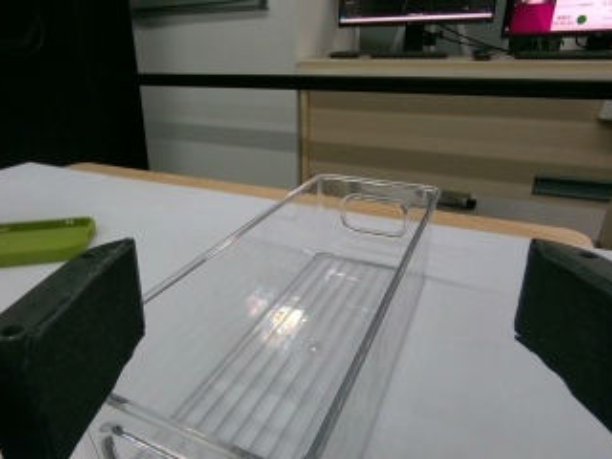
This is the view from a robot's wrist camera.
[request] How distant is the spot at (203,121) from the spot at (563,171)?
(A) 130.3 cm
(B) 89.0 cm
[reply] A
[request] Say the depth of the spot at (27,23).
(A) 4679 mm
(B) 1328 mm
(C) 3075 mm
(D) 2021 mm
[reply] B
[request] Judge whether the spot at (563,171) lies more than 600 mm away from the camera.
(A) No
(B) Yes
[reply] B
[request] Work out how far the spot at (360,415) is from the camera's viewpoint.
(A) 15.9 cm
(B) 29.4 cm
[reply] A
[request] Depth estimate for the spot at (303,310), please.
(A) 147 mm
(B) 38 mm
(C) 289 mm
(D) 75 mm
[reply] C
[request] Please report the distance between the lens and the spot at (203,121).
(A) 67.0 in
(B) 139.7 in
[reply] A
